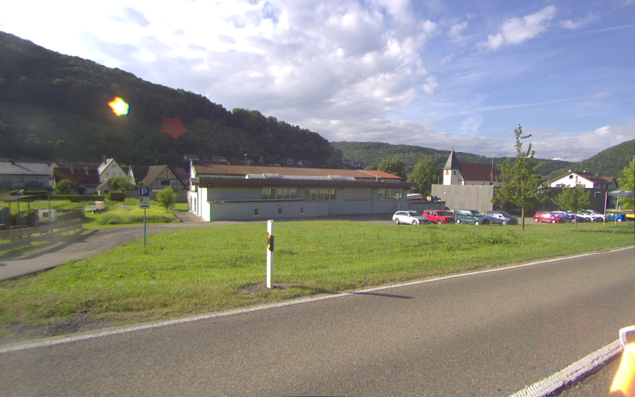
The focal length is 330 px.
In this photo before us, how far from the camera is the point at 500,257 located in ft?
27.8

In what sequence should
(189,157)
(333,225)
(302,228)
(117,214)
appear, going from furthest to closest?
(189,157), (117,214), (333,225), (302,228)

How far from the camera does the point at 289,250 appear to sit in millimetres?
11773

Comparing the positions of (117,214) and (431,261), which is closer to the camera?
(431,261)

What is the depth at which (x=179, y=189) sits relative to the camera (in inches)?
2923

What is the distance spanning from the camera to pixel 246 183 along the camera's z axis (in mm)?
41561

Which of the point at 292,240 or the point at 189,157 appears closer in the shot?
the point at 292,240

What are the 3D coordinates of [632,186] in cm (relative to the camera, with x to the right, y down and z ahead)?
(3804, -165, 3959)

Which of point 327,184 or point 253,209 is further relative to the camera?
point 327,184

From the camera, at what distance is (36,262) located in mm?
9498

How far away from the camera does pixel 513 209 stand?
60.4 metres

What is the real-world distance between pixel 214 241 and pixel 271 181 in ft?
89.6

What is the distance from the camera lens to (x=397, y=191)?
168ft

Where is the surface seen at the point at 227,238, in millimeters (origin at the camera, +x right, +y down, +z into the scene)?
(-4877, 1890, 17196)

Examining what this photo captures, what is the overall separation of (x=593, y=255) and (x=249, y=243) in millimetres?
12156

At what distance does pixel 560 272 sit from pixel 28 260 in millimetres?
14435

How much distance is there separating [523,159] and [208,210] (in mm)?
30529

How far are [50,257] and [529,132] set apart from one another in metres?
26.9

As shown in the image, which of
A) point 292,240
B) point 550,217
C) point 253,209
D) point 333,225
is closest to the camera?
point 292,240

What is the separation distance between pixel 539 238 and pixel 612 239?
2.56m

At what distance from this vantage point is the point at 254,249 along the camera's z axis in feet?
39.6

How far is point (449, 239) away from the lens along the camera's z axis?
15.0m

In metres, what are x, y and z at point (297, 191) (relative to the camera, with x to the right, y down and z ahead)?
(-3.06, -1.30, 44.58)
